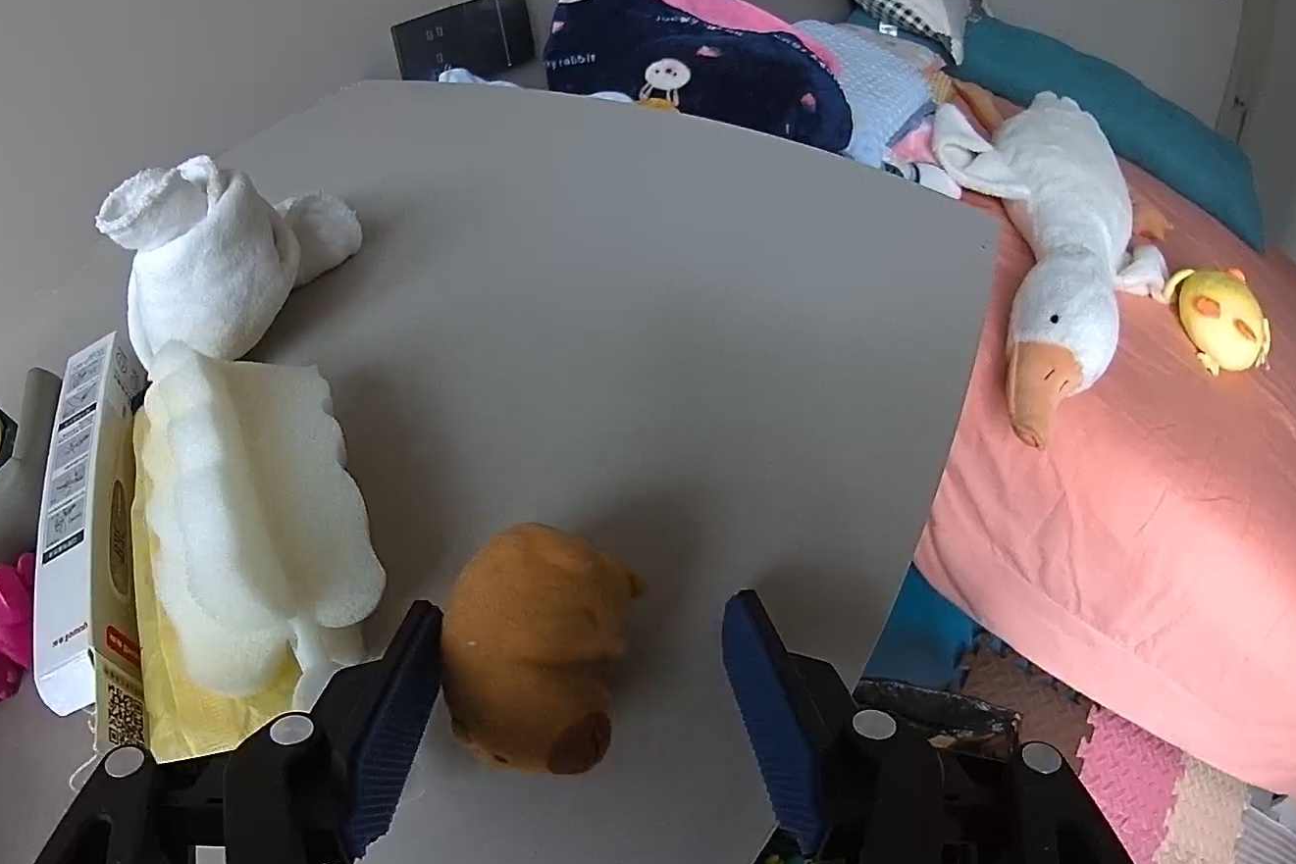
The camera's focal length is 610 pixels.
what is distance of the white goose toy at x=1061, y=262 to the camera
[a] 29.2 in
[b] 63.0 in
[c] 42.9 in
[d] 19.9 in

[d]

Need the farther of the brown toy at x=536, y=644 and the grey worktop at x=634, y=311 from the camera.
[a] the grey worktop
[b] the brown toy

[a]

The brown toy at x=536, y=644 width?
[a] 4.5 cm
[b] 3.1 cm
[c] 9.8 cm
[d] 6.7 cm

[b]

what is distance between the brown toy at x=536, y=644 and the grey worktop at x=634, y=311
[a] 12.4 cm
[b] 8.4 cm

[a]

